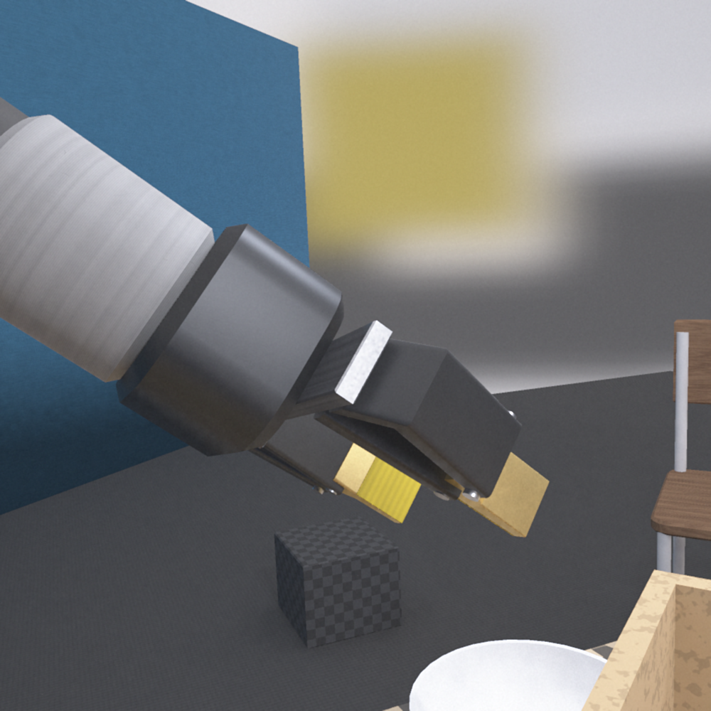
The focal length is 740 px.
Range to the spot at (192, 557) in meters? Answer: 2.64
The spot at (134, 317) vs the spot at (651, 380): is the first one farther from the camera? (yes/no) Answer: No.
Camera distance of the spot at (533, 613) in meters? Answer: 2.13
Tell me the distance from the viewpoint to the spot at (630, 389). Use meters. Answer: 5.30
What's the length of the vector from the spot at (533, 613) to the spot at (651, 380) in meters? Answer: 3.96
